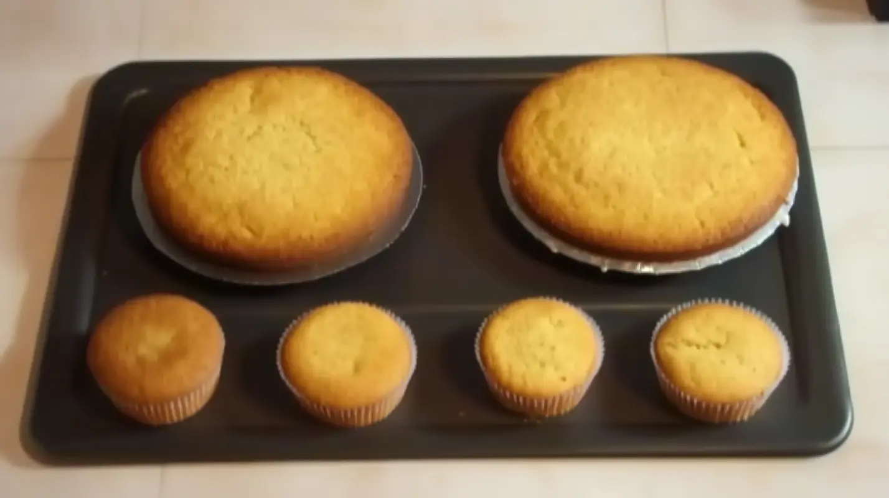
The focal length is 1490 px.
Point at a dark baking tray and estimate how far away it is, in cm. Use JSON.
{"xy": [427, 296], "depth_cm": 79.7}
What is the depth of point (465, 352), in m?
0.778
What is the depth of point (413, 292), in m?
0.799
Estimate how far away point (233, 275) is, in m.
0.791
